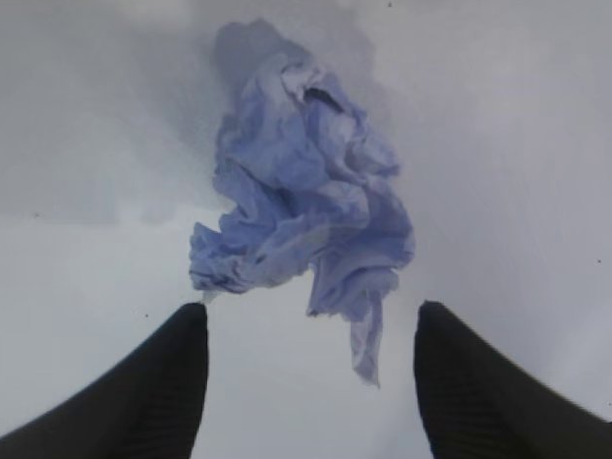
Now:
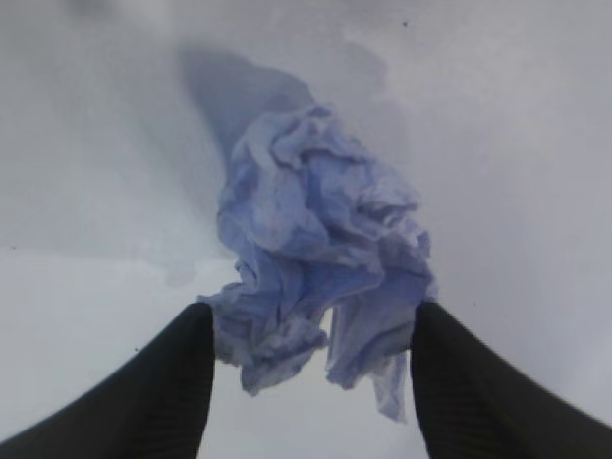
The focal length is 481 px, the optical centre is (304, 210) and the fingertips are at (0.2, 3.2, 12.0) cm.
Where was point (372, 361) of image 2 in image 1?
[351, 299]
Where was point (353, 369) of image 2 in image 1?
[330, 302]
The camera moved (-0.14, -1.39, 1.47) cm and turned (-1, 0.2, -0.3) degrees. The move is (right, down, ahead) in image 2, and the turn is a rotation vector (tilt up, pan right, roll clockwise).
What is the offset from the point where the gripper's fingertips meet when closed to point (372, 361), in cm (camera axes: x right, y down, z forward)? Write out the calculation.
In image 1: (351, 299)
Lens distortion: small
Without the rotation = (351, 299) rotated by (1, -0.2, 0.3) degrees = (349, 291)
Shift in y = 291 − 361 = -70 px
Pixels from centre = 291 − 210 = 81 px
Depth = (focal length × move down − pixels from centre × move ahead) / shift = (481 × (-1.39) − 81 × 1.47) / (-70) = (-668.59 − 119.07) / (-70) = -787.66 / (-70) = 11.3 cm
Right of the camera = (x − centre x) × depth / focal length = (372 − 304) × 11.3 / 481 = 1.6 cm
Down from the camera = (y − centre y) × depth / focal length = (361 − 210) × 11.3 / 481 = 3.5 cm
Offset = (right, down, depth) − fingertips = (1.6, 3.5, 11.3) − (0.2, 3.2, 12.0) = (1.4, 0.3, -0.7) cm
Would the fingertips close on that exact spot? yes
